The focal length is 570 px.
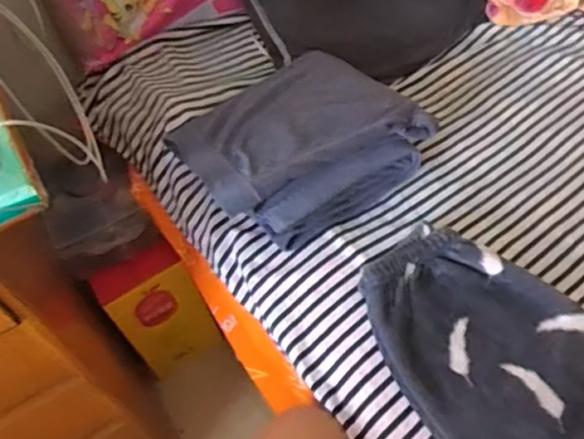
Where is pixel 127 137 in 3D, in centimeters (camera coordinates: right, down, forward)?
(-27.0, -14.0, 98.0)

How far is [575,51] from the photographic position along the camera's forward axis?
3.282 ft

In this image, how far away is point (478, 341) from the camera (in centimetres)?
66.0

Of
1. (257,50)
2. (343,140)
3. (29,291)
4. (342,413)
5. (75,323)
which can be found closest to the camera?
(342,413)

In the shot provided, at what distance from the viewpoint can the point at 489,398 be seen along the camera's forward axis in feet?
2.020

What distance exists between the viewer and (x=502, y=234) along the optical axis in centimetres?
78.1

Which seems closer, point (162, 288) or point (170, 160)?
point (170, 160)

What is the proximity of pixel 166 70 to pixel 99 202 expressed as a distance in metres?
0.260

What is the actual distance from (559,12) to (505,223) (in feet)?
1.755

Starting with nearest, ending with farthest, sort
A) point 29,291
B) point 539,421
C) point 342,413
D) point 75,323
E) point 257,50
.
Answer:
point 539,421
point 342,413
point 29,291
point 75,323
point 257,50

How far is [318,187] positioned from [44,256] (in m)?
0.403

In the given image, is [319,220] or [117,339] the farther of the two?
[117,339]

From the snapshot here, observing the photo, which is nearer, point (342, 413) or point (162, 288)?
point (342, 413)

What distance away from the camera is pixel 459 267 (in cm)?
71.7

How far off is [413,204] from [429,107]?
0.222 meters

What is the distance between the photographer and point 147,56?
3.410 feet

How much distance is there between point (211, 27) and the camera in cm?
112.0

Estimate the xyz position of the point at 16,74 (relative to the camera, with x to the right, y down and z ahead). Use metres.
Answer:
(-0.404, -0.218, 0.880)

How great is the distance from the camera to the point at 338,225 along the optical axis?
81.3 cm

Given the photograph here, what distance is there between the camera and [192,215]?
0.869 m

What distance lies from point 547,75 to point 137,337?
34.58 inches

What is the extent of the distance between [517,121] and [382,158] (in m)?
0.299

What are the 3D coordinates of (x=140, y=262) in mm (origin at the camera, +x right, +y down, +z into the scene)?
(-247, 69, 993)
